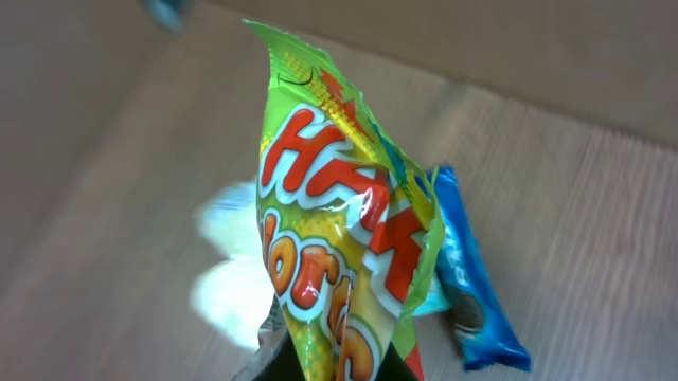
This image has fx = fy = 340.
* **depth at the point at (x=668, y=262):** 31.6 centimetres.
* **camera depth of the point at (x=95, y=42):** 39.3 centimetres.
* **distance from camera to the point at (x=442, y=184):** 32.4 centimetres.
